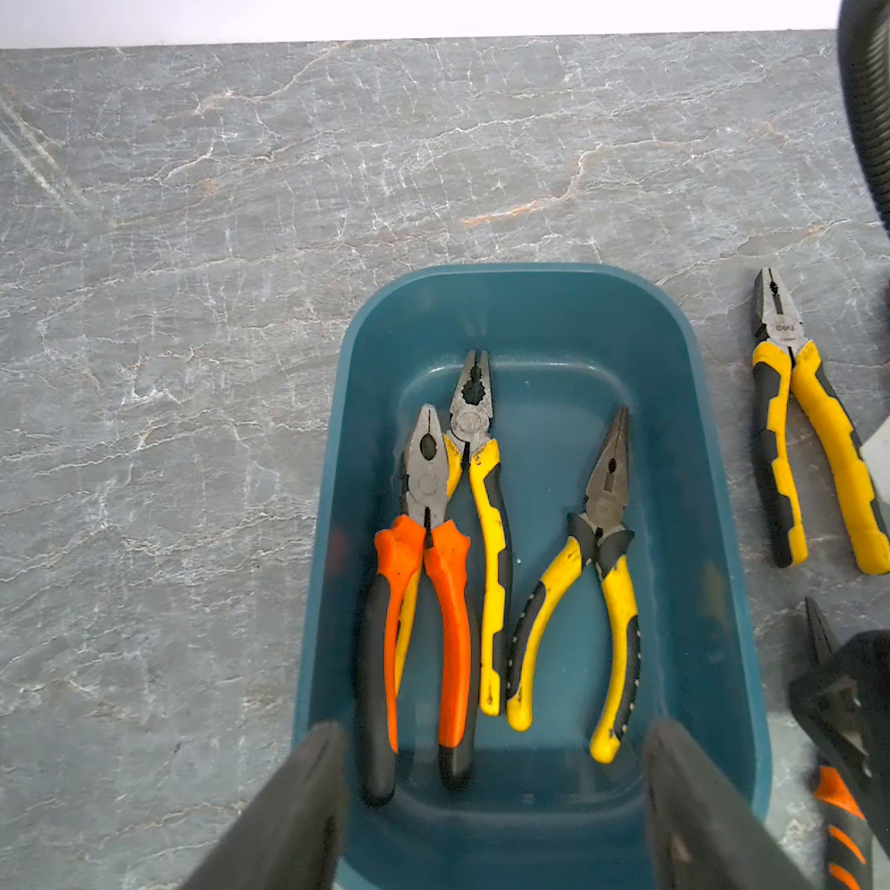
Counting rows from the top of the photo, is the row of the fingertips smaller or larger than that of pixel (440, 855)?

The row number is smaller for the fingertips.

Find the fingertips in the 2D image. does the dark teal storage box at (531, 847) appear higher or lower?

In the 2D image, the dark teal storage box at (531, 847) appears lower than the fingertips.

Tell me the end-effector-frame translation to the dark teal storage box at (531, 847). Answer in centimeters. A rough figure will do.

It's 2 centimeters right, 14 centimeters down and 6 centimeters forward.

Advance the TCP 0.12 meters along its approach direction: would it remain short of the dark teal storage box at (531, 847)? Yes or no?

no

